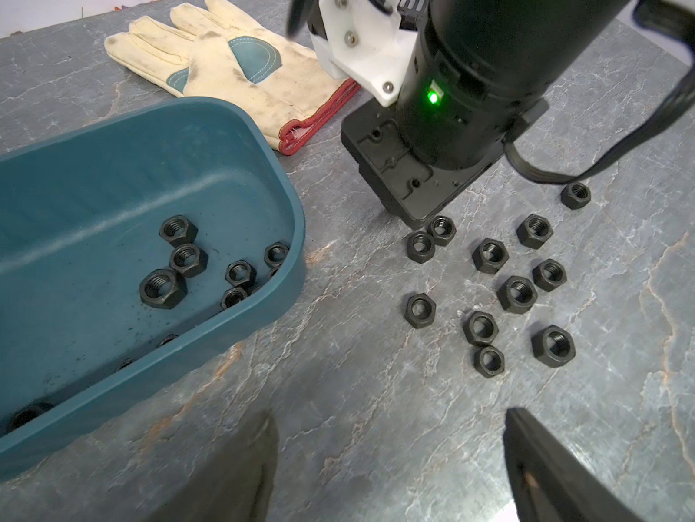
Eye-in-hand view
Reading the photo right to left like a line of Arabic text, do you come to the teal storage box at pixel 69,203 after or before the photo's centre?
after
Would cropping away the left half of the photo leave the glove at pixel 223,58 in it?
no
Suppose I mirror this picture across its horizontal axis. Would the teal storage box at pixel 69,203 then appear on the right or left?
left
